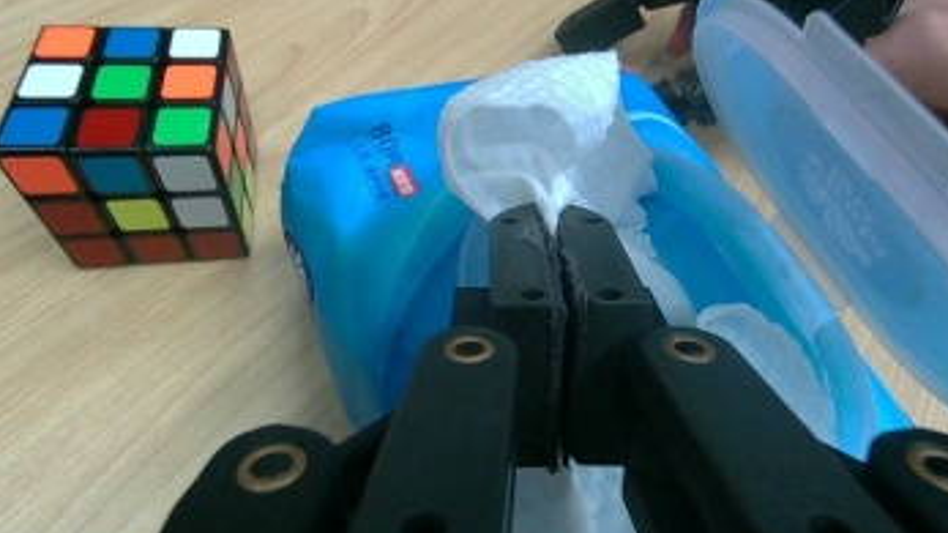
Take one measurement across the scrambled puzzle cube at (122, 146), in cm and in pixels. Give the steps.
Actual size ≈ 7.6 cm
Opposite edges: (122, 28), (122, 263)
Size in pixels = 263 − 28 = 235 px
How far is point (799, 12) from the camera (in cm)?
22.1
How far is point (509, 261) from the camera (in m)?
0.089
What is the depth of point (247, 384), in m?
0.185
